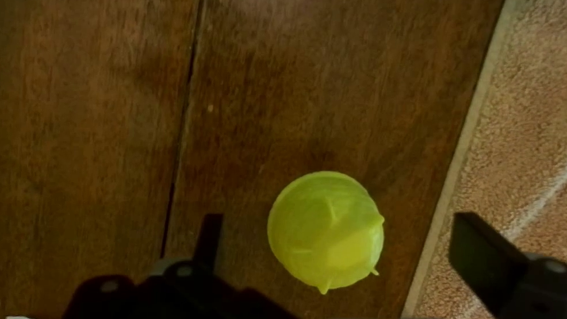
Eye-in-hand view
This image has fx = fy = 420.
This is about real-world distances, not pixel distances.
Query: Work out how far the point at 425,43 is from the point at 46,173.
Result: About 19.8 centimetres
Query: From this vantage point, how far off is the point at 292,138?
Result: About 21.8 centimetres
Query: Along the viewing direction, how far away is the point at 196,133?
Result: About 21.0 centimetres
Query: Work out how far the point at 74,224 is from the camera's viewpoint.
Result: About 20.8 centimetres
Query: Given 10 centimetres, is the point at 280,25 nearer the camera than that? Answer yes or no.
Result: No
